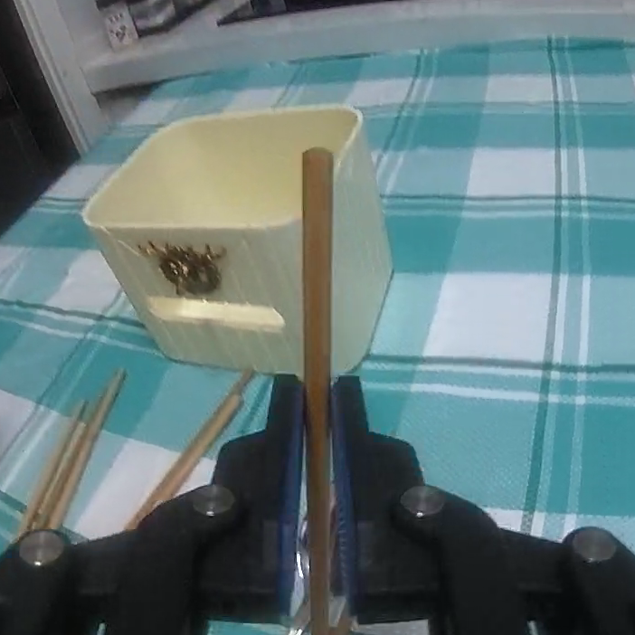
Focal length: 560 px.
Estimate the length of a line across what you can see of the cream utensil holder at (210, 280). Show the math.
Real size: about 17.8 cm
Edge pixels: (227, 114), (247, 368)
Size in pixels = sqrt((247 - 227)^2 + (368 - 114)^2) = 255 px
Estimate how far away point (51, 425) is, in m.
0.359
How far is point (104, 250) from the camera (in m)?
0.325
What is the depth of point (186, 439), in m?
0.329
